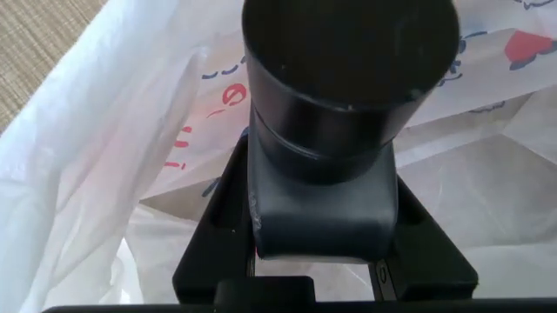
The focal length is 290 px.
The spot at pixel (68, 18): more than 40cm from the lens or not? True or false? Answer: False.
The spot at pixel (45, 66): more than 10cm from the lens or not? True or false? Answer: True.
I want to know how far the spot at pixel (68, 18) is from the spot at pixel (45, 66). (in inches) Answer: 1.3in.
